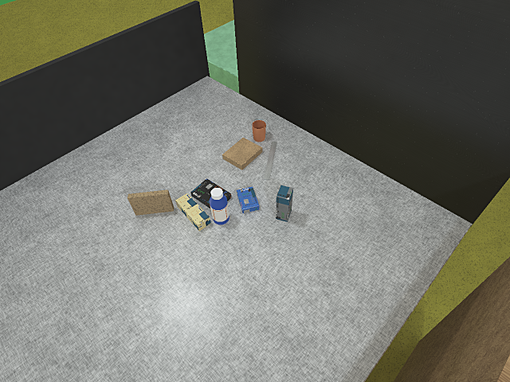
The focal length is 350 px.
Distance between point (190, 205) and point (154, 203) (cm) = 9.9
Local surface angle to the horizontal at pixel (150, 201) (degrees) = 90
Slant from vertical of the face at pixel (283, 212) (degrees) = 0
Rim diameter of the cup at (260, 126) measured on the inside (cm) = 4.4
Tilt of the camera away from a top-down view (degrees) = 40
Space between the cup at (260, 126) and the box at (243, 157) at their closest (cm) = 2.6
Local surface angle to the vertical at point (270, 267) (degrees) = 90
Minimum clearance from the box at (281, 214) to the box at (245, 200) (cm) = 5.3
